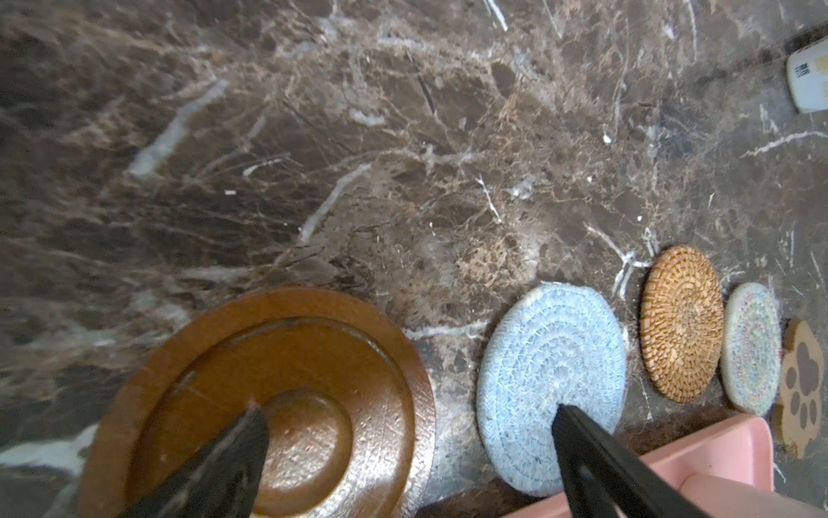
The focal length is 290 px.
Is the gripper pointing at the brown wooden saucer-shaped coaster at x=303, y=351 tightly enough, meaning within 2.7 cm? no
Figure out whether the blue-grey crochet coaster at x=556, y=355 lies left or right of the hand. right
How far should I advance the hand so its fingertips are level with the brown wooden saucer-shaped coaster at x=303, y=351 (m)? 0.015
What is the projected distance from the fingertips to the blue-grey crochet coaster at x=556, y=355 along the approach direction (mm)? 55
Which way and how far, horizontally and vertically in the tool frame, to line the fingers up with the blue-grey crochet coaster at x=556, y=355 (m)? 0.079 right / 0.026 down
